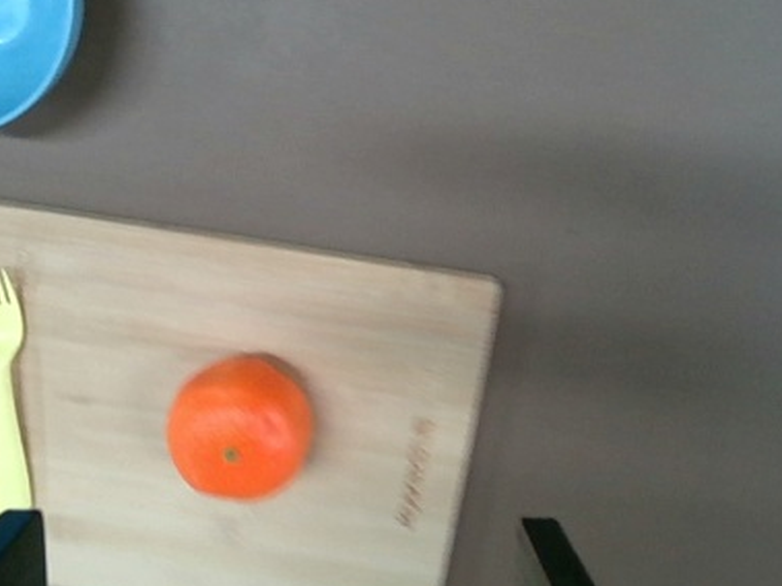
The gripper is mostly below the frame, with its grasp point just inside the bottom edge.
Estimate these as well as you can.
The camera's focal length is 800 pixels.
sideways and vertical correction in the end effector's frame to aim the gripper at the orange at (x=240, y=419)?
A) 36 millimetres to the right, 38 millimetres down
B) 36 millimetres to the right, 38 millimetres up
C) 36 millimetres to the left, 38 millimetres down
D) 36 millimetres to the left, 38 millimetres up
C) 36 millimetres to the left, 38 millimetres down
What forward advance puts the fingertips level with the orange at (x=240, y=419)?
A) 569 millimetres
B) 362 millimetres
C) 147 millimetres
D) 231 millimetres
D) 231 millimetres
